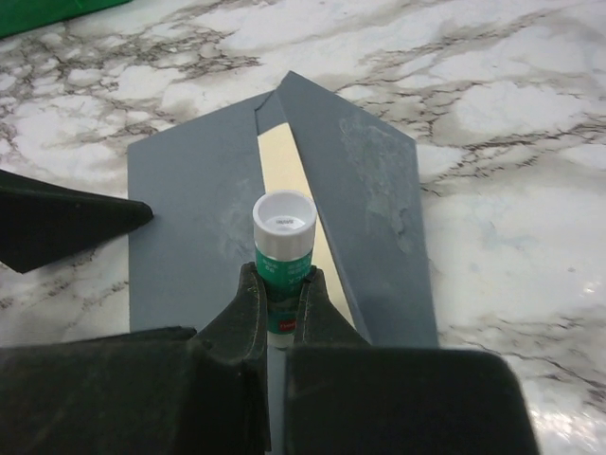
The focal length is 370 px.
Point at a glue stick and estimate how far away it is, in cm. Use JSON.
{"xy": [285, 215], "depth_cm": 11.2}
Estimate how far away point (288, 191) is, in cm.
11.6
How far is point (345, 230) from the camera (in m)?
0.187
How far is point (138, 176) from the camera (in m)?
0.240
